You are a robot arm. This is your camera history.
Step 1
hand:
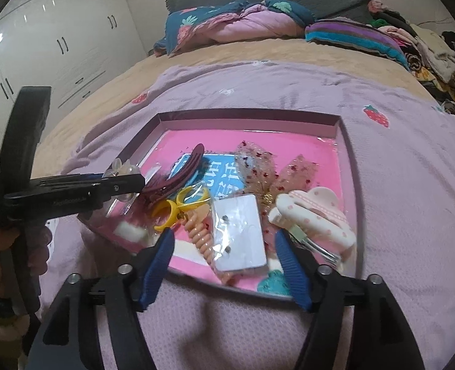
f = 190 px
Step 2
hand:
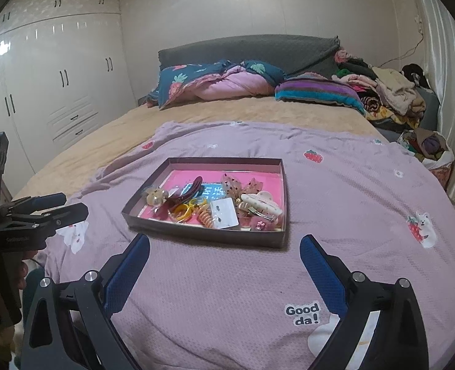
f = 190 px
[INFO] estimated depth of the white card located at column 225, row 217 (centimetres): 31.4
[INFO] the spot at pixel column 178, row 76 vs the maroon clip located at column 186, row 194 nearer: maroon clip located at column 186, row 194
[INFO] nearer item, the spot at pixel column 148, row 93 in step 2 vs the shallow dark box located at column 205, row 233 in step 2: shallow dark box located at column 205, row 233 in step 2
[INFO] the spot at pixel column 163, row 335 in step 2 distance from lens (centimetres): 18.1
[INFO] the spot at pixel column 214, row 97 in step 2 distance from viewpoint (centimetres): 129.7
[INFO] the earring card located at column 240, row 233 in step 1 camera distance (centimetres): 15.1
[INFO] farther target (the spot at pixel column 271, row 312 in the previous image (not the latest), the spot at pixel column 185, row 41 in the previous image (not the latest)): spot at pixel column 185, row 41 in the previous image (not the latest)
